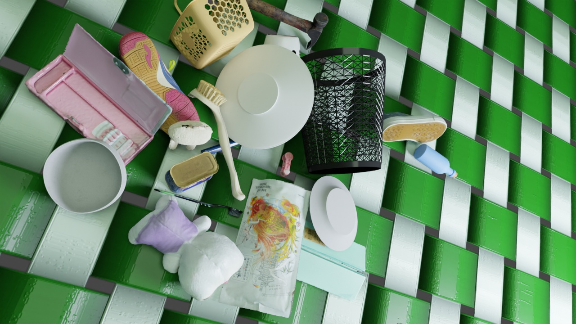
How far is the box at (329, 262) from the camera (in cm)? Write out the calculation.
Edge pixels: (301, 250), (365, 275)
Real size across the line of sight ≈ 15.3 cm
Apparent size = √((365 - 301)² + (275 - 250)²) = 69 px
Focal length ≈ 410 px
Distance from the camera = focal length × real size / apparent size = 410 × 15.3 / 69 = 90.9 cm
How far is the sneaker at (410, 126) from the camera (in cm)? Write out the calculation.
Edge pixels: (382, 126), (446, 128)
Real size across the line of sight ≈ 17.1 cm
Apparent size = √((446 - 382)² + (128 - 126)²) = 64 px
Distance from the camera = focal length × real size / apparent size = 410 × 17.1 / 64 = 109.5 cm
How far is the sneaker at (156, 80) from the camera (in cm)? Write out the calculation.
Edge pixels: (129, 32), (180, 121)
Real size across the line of sight ≈ 21.0 cm
Apparent size = √((180 - 129)² + (121 - 32)²) = 103 px
Distance from the camera = focal length × real size / apparent size = 410 × 21.0 / 103 = 83.6 cm
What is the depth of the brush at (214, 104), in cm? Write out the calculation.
Edge pixels: (197, 87), (244, 197)
Real size across the line of sight ≈ 25.2 cm
Apparent size = √((244 - 197)² + (197 - 87)²) = 120 px
Distance from the camera = focal length × real size / apparent size = 410 × 25.2 / 120 = 86.1 cm
